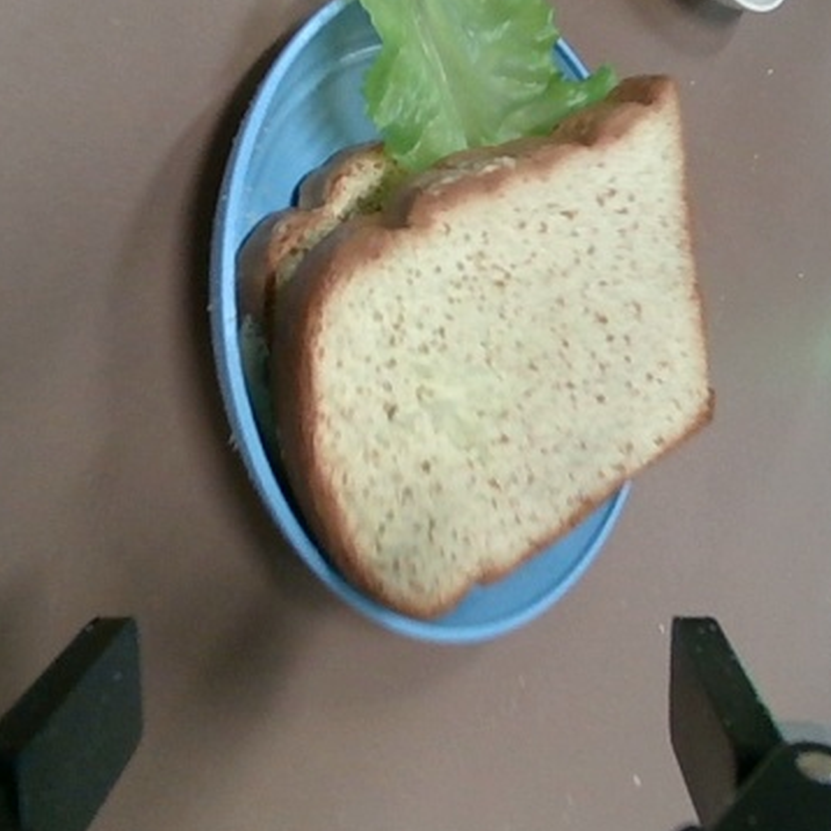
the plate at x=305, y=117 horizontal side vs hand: Left
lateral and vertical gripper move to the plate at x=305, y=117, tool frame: Left by 3.5 cm; up by 10.4 cm
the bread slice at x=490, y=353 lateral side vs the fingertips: Right
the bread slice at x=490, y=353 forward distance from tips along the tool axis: 8.0 cm
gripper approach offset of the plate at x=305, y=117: 9.8 cm
